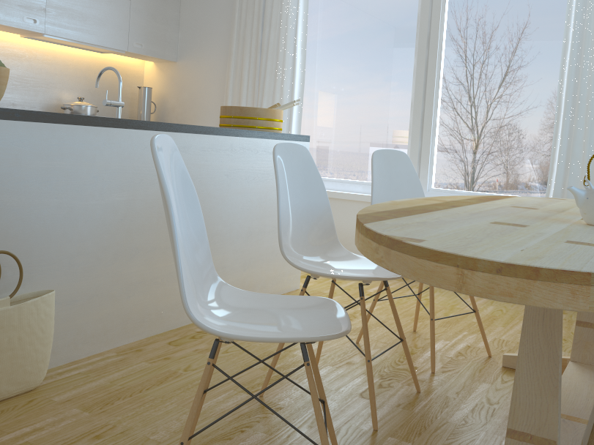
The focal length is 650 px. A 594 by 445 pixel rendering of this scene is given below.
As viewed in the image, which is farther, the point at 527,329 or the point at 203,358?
the point at 203,358

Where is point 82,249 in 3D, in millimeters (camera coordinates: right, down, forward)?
(-826, 104, 2533)

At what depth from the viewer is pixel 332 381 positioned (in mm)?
2527

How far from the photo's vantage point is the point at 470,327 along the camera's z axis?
11.2ft

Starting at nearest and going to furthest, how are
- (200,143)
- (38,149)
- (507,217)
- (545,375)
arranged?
(545,375) → (507,217) → (38,149) → (200,143)

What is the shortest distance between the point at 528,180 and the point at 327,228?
2.35 meters

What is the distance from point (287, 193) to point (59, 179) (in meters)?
0.84

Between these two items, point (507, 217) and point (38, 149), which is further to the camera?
point (38, 149)

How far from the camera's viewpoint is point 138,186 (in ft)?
9.01

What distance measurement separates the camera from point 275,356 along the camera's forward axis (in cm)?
233

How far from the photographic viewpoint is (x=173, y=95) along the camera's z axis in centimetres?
579

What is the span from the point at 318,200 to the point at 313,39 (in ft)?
9.65

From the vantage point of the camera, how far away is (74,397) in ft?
7.35

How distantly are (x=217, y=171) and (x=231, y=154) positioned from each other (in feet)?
0.45

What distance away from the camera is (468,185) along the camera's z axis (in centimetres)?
460

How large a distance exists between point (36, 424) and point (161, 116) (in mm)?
4196

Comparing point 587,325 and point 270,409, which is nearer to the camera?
point 270,409

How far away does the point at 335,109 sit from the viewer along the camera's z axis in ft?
16.7

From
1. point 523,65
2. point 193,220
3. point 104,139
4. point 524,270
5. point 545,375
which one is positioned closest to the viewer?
point 524,270

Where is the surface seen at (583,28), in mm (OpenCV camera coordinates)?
(1829, -1239, 4019)

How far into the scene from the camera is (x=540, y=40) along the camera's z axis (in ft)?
14.0

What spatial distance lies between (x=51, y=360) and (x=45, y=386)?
0.58 ft

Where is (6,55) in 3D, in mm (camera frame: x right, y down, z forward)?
(-2138, -1234, 4749)
